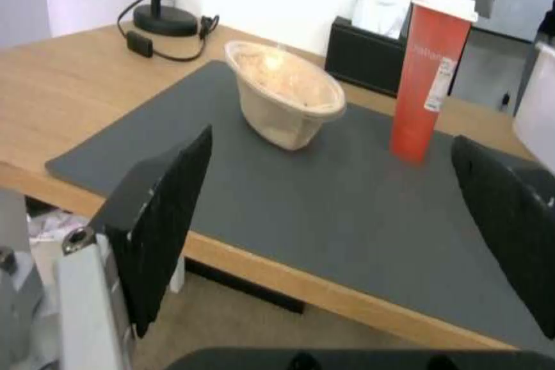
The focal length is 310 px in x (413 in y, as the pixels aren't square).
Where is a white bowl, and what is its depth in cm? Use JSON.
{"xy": [278, 111], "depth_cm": 37.8}
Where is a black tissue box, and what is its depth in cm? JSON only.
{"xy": [365, 59], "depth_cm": 70.3}
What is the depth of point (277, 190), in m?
0.348
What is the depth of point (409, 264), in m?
0.301
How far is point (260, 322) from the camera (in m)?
1.157
